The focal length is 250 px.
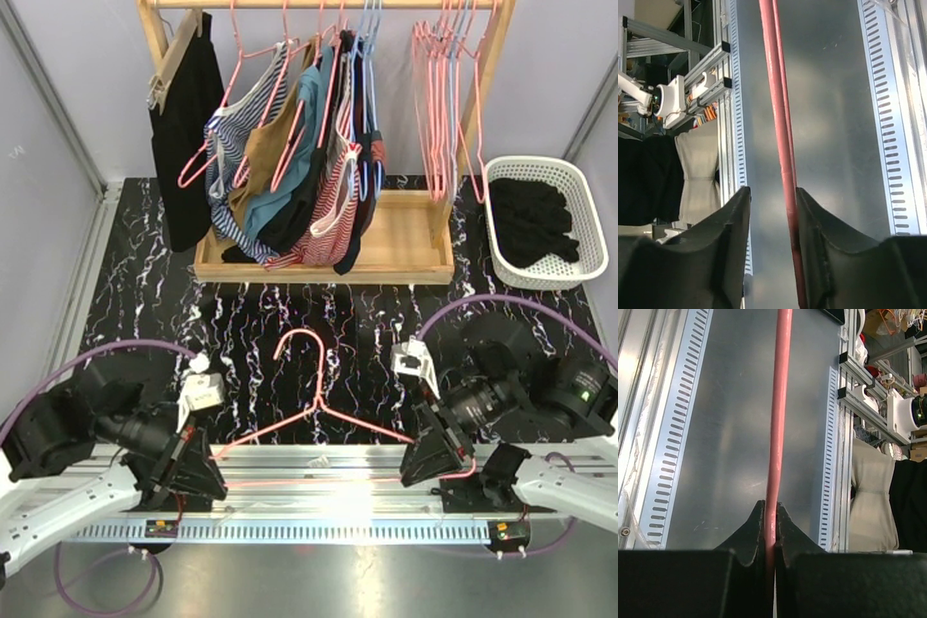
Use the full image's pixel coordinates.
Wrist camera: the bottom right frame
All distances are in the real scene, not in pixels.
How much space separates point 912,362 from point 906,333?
30.85 inches

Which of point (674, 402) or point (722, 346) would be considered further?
point (722, 346)

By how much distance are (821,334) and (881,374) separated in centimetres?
137.1

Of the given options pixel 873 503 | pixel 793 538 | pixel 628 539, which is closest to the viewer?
pixel 793 538

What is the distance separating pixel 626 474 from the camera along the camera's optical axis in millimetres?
318

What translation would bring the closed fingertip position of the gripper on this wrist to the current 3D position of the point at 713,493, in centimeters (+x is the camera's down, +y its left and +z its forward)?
(2.7, 9.3, 24.8)

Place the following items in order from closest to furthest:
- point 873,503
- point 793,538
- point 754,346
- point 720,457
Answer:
point 793,538 < point 720,457 < point 754,346 < point 873,503

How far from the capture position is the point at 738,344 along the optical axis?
1.518 ft

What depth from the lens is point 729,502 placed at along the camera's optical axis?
0.415 metres

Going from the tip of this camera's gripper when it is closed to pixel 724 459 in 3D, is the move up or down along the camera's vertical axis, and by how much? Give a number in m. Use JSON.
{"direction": "up", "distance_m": 0.028}

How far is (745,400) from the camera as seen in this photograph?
460 millimetres

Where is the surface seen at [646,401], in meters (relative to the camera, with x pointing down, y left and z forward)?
(-0.085, 0.173, 0.344)

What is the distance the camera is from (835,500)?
2.026ft

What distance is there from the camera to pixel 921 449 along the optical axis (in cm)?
298.0

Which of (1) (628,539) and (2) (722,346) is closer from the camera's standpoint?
(1) (628,539)

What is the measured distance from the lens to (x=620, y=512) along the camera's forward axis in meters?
0.308

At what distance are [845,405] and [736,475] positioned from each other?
0.413m

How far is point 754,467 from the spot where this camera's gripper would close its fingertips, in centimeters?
31.1

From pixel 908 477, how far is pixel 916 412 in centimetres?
25.3

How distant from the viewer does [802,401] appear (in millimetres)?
569

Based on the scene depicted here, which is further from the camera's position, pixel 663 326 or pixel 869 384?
pixel 869 384

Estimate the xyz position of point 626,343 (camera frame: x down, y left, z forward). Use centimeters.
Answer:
(-16.1, 19.6, 33.6)

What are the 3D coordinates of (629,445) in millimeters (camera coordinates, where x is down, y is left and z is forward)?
(-24, 185, 324)

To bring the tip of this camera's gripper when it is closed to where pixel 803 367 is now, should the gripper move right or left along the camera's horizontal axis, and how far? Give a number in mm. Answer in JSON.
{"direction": "right", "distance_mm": 74}

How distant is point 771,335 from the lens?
0.524 meters

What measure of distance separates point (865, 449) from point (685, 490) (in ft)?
2.612

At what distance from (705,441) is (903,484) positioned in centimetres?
79.8
